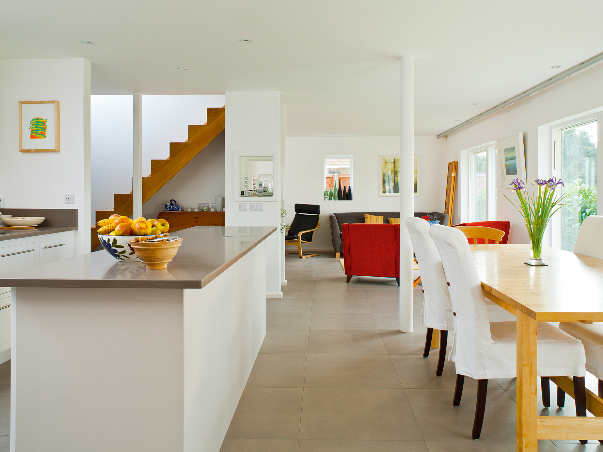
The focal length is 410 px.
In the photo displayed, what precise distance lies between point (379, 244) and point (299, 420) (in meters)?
3.63

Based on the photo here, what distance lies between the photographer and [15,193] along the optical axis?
3.77m

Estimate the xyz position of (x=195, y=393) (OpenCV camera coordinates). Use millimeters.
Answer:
(-379, 601, 1477)

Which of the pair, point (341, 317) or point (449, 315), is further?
point (341, 317)

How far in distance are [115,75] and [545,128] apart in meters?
4.95

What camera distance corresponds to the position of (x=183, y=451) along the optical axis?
4.46 feet

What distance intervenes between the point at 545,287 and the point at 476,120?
17.8 ft

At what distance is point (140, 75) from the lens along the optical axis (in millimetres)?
4207

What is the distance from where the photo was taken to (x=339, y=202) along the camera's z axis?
8995mm

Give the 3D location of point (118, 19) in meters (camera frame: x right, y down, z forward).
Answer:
(-1.28, -1.45, 2.90)

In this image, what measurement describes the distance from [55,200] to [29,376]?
9.23 feet

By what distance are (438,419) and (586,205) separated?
11.3ft

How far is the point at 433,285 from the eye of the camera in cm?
257

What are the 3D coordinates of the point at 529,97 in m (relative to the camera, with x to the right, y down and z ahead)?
(2.85, -1.60, 5.06)

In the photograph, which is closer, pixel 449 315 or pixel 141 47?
pixel 449 315

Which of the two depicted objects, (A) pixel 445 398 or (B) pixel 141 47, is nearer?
(A) pixel 445 398

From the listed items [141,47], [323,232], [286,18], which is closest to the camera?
[286,18]

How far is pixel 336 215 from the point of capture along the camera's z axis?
8583mm

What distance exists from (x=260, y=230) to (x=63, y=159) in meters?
2.00

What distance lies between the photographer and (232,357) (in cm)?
208

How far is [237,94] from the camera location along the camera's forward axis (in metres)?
4.80

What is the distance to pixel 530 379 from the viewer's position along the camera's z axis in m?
1.60

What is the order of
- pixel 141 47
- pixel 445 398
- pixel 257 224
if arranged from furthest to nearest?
pixel 257 224 → pixel 141 47 → pixel 445 398
